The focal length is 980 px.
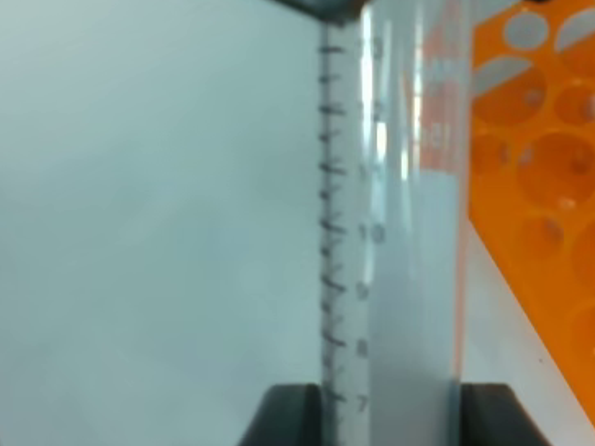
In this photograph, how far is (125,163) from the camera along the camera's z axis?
1.188 feet

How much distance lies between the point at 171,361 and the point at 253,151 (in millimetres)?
78

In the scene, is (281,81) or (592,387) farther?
(281,81)

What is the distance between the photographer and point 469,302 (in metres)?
0.33

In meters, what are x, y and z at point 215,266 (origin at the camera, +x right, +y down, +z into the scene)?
(-0.028, 0.015, 0.342)

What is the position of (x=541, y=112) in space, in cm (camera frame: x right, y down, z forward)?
(7.1, -3.2, 28.4)

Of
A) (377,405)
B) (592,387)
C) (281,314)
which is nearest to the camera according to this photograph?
(377,405)

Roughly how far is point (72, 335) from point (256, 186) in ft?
0.27

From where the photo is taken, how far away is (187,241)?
0.35 m

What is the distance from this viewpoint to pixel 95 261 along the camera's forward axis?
0.35 meters

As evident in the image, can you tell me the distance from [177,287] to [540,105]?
13.7cm

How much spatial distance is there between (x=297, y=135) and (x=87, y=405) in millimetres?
117

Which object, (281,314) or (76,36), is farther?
(76,36)

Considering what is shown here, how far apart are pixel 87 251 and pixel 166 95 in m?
0.06

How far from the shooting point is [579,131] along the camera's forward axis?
27.9cm

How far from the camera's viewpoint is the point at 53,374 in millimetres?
344

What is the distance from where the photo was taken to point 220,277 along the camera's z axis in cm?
34.0

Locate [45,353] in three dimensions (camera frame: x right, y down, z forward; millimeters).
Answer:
(-87, 45, 347)

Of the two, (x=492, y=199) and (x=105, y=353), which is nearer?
(x=492, y=199)

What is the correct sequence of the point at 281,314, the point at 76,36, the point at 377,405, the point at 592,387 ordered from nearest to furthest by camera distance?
the point at 377,405 → the point at 592,387 → the point at 281,314 → the point at 76,36

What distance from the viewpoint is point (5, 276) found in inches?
14.17

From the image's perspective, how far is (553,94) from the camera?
0.29 meters
